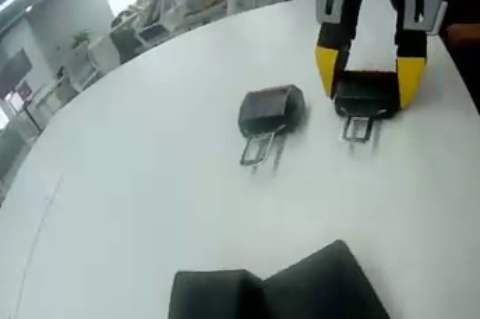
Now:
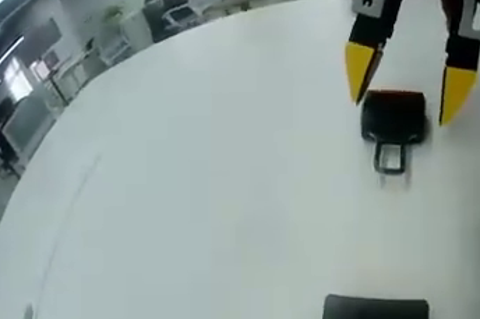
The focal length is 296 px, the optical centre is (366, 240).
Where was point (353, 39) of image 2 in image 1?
moved
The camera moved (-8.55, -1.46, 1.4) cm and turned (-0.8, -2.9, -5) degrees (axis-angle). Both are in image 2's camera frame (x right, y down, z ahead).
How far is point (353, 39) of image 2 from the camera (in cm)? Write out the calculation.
Same point in image 1: it moved, so can't triangulate
Estimated depth ~ 17.0 cm
